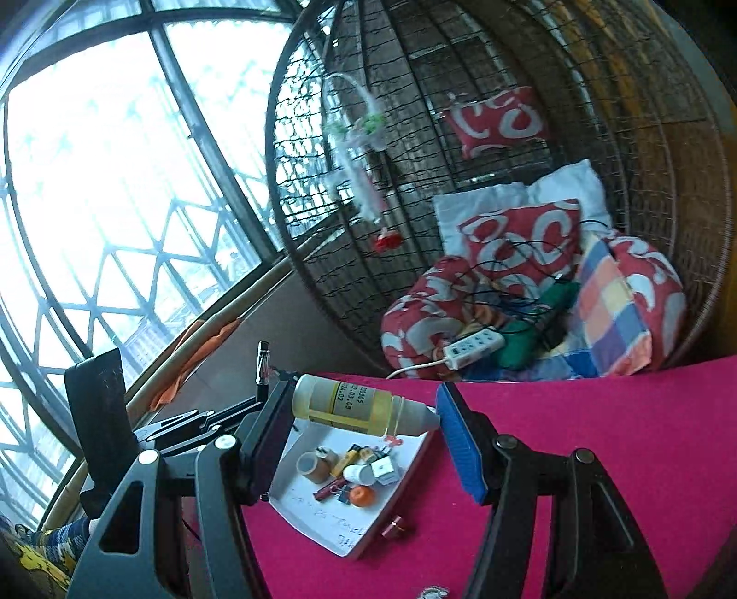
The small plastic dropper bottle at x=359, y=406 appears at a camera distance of 116 mm.
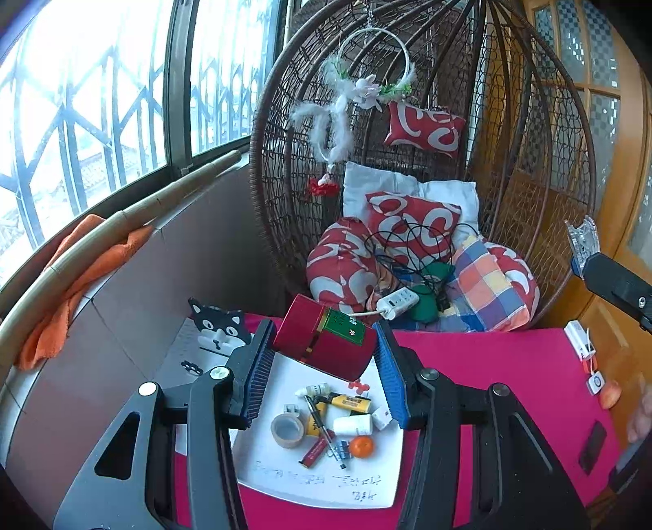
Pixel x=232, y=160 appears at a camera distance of 677 mm.
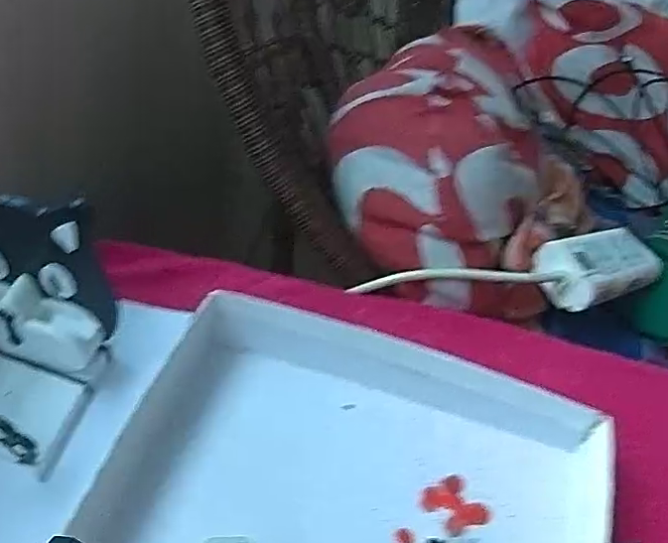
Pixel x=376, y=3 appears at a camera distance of 646 mm.
